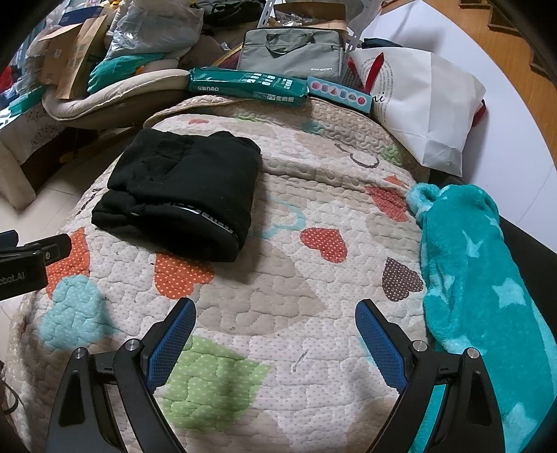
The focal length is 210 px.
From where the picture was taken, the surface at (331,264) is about 24.9 centimeters away.
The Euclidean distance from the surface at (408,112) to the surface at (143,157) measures 59.4 centimeters.
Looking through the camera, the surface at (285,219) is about 27.8 centimeters away.
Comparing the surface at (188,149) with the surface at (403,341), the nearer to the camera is the surface at (403,341).
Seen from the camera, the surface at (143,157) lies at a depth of 20.3 centimeters.
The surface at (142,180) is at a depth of 17.6 centimeters.
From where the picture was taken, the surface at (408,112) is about 40.8 centimeters away.
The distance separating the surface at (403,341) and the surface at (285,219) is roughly 22.3 centimeters.
